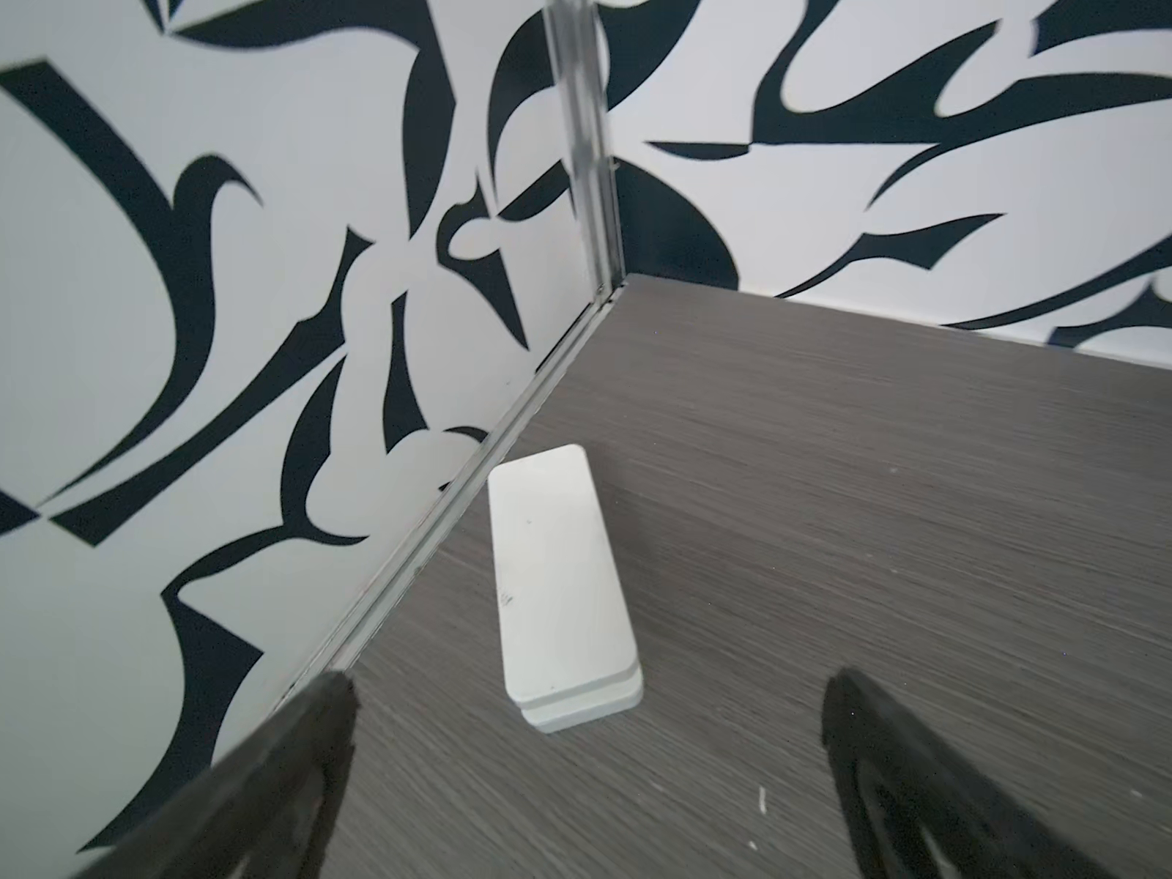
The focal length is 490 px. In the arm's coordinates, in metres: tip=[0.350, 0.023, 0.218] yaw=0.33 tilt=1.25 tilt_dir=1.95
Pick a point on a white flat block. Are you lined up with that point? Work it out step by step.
White flat block: pixel (562, 578)
Going straight down, the gripper lands at: (642, 846)
Gap right in the image ≈ -0.031 m
Gap up in the image ≈ 0.103 m
Image right, in the arm's axes = (cos(yaw), sin(yaw)) = (cos(0.33), sin(0.33)) = (0.946, 0.324)
Image up, in the arm's axes = (-sin(yaw), cos(yaw)) = (-0.324, 0.946)
Move = gap right × image right + gap up × image up = -0.031 × (0.946, 0.324) + 0.103 × (-0.324, 0.946) = (-0.063, 0.087) m
Target = tip + move = (0.350, 0.023) + (-0.063, 0.087) = (0.287, 0.110) m
Distance to move = √((-0.063)² + 0.087²) = 0.107 m
Lined up (within 0.02 m)? 0.107 ≥ 0.02, so no
